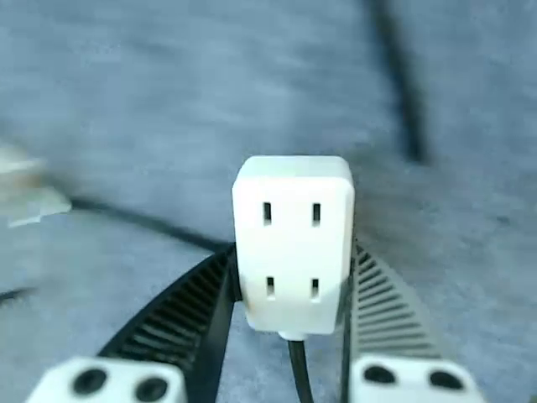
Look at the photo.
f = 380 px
true width of the white outlet socket: 1.3 in
